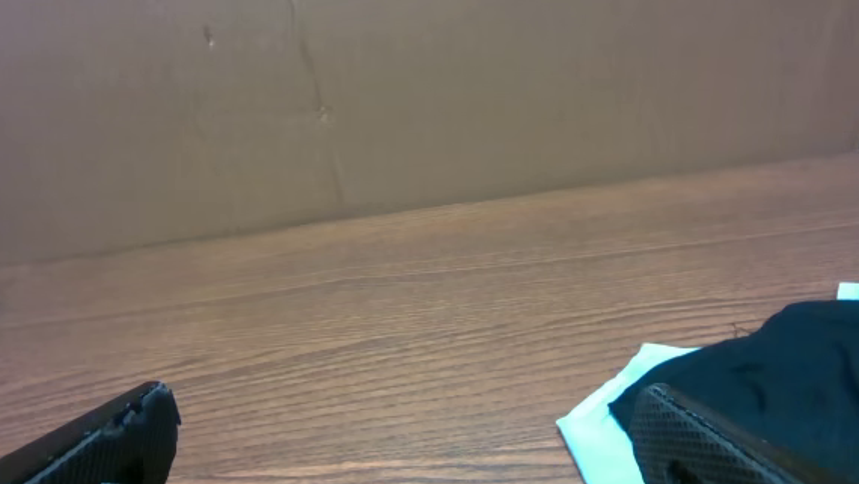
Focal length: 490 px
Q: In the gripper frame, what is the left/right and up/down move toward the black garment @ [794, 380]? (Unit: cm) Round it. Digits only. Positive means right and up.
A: (24, -13)
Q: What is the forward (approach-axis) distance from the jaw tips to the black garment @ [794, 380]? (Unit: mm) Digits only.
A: 160
